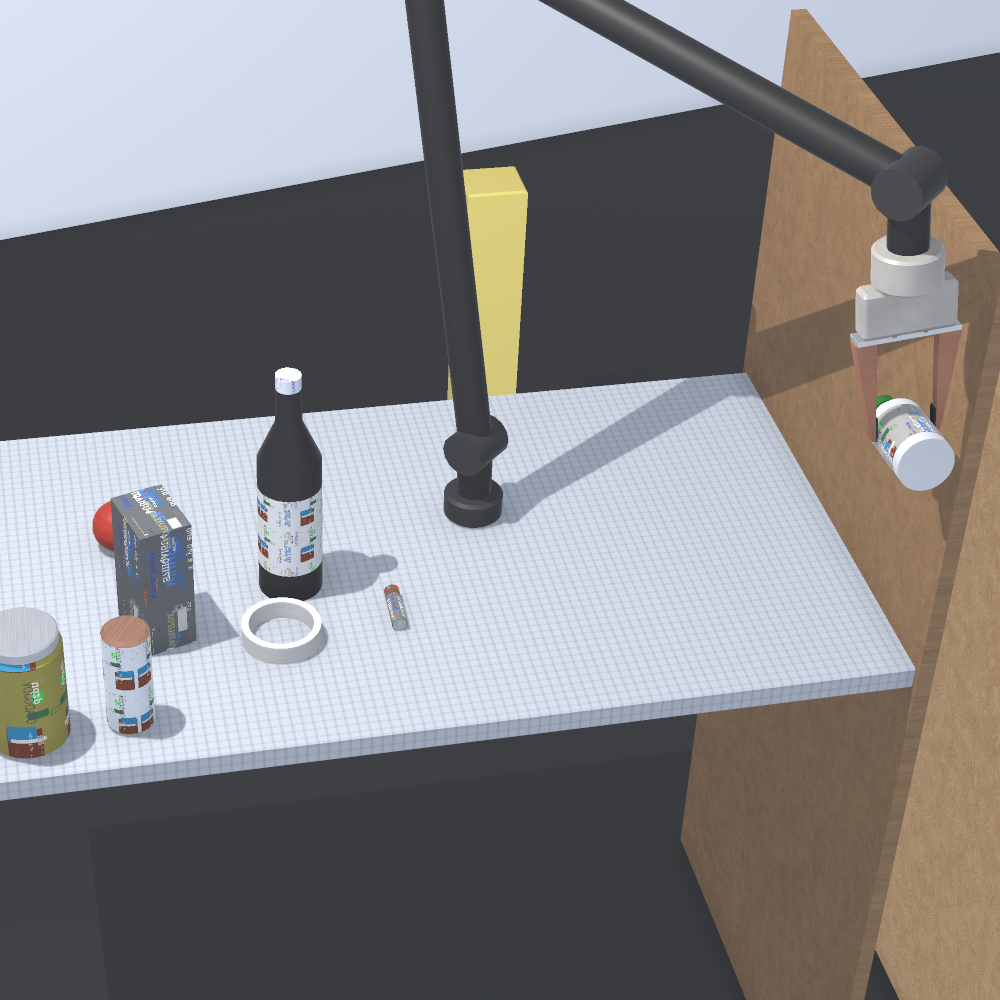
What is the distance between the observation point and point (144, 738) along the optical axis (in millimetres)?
2461

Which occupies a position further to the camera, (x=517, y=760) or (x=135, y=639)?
(x=517, y=760)

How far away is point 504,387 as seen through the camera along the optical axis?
4.018 m

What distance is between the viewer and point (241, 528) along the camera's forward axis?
277.3 centimetres

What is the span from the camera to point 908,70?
19.869 ft

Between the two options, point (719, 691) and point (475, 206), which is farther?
point (475, 206)

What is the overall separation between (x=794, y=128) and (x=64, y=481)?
1.091m

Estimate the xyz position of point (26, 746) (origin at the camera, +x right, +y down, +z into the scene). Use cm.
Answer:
(-51.2, 26.6, 240.9)

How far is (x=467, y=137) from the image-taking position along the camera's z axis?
5536 millimetres

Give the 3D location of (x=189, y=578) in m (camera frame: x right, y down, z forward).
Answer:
(-0.353, 0.089, 2.536)

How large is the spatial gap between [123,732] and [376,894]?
1169 mm

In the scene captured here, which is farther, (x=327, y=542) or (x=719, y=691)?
(x=327, y=542)

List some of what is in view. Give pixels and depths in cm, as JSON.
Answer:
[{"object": "bottle", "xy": [289, 499], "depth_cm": 256.9}]

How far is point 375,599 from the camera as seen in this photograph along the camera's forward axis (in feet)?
8.772

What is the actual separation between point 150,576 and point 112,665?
0.459ft

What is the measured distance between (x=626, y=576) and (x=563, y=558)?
0.271ft

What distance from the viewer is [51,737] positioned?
2.417 m

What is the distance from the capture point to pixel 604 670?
2.589 metres
